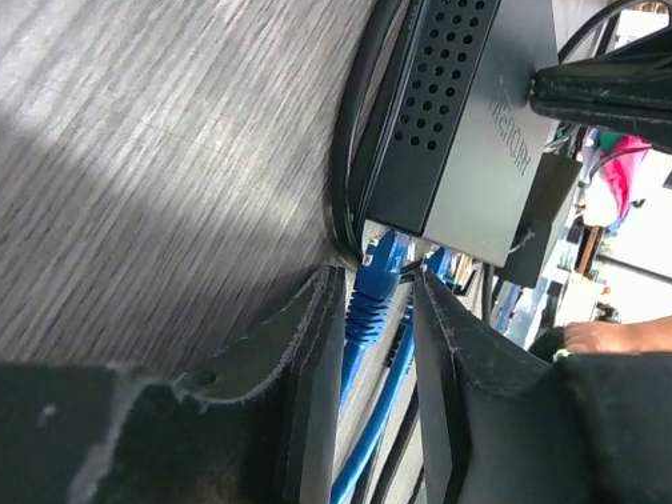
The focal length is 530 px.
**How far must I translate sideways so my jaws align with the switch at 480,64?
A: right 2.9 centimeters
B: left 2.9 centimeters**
A

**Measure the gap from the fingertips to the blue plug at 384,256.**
0.6 centimeters

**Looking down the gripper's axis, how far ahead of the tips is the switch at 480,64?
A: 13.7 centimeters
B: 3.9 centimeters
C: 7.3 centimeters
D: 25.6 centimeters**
B

